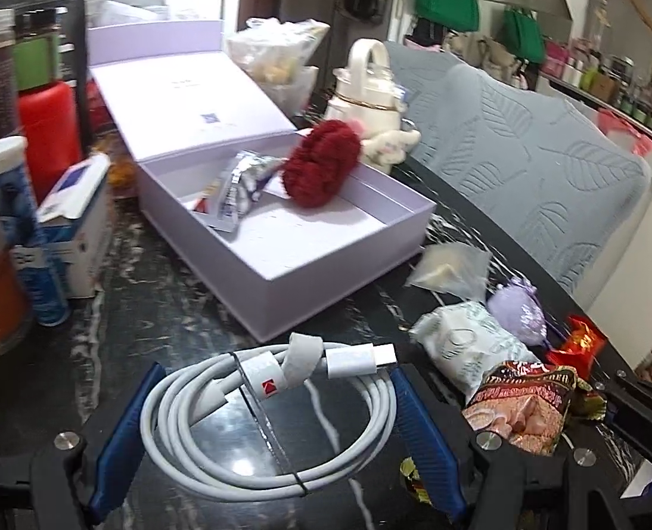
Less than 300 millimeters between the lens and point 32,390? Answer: Yep
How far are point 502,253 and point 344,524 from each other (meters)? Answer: Just about 0.376 meters.
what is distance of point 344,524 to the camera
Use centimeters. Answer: It's roughly 16.5 centimeters from the lens.
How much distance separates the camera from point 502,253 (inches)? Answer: Depth: 17.0 inches.
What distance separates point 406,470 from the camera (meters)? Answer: Roughly 0.144 meters.
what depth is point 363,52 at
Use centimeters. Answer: I'd say 36.9 centimeters.
